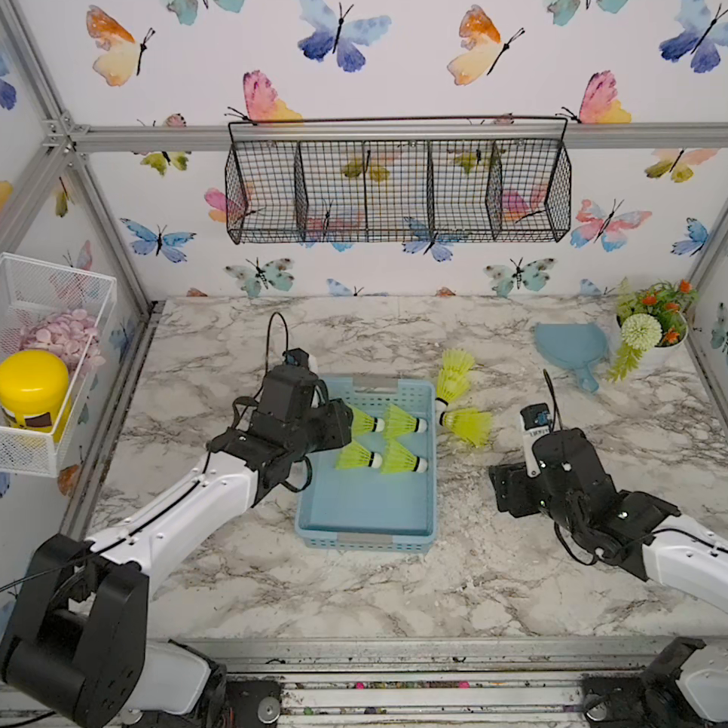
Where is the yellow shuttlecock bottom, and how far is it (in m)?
(397, 423), 1.005 m
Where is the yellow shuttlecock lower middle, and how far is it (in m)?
(396, 458), 0.958 m
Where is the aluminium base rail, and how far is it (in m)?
(474, 692), 0.768 m
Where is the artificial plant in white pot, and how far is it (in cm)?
(651, 319), 98.9 cm
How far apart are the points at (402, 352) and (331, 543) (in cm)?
43.0
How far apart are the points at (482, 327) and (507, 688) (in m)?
0.671
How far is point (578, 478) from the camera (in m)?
0.628
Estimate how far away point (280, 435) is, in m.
0.670
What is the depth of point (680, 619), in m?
0.835
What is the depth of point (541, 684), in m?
0.785
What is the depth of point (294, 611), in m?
0.837
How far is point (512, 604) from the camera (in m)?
0.846
